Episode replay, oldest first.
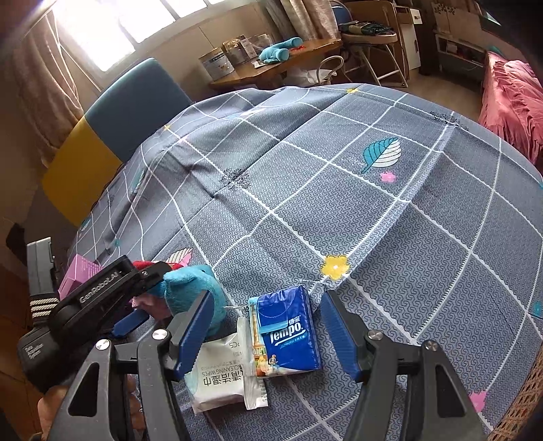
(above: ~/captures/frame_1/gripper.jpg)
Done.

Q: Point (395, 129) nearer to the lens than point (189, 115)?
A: Yes.
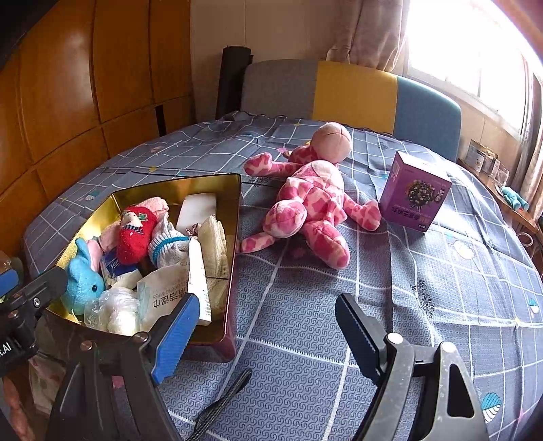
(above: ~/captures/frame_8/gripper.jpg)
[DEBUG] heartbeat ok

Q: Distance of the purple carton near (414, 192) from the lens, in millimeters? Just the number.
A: 276
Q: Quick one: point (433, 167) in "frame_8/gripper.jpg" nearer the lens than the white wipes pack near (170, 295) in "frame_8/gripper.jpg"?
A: No.
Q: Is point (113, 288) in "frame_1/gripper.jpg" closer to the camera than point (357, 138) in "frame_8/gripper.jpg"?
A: Yes.
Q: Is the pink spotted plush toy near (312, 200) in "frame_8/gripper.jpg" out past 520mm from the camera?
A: No.
